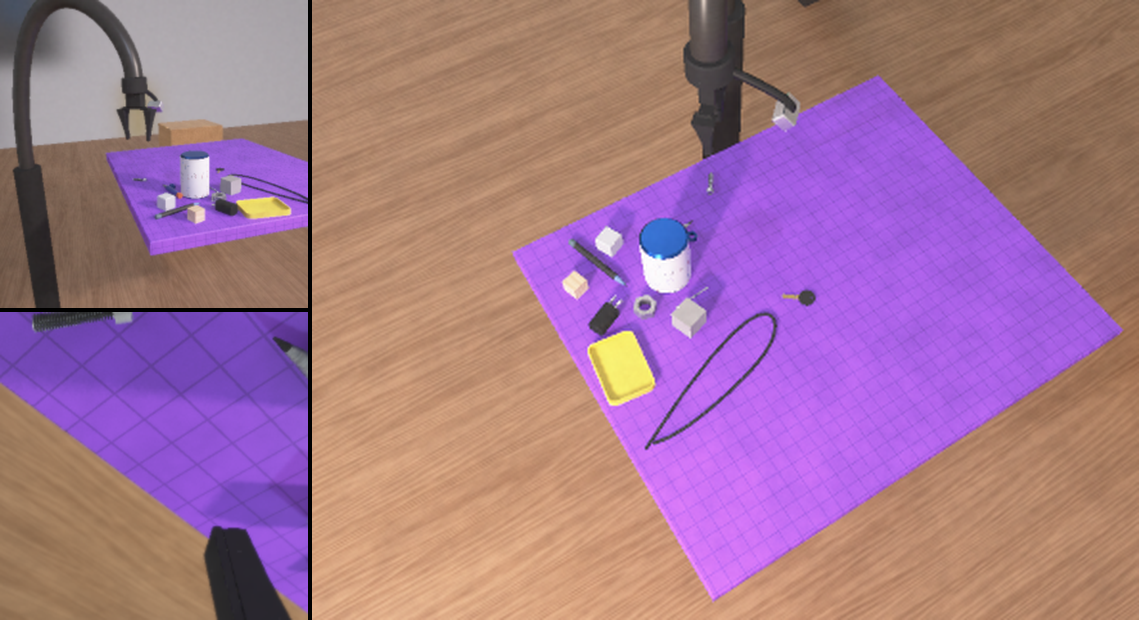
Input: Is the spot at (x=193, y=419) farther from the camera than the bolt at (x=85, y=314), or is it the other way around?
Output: The spot at (x=193, y=419)
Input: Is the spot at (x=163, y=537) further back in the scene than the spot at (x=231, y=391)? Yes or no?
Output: Yes
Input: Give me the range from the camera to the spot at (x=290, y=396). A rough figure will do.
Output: 26 centimeters
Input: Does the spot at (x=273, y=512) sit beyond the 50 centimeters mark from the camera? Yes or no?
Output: No
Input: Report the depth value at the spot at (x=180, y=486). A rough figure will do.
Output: 30 centimeters
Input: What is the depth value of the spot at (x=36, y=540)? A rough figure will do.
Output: 151 centimeters
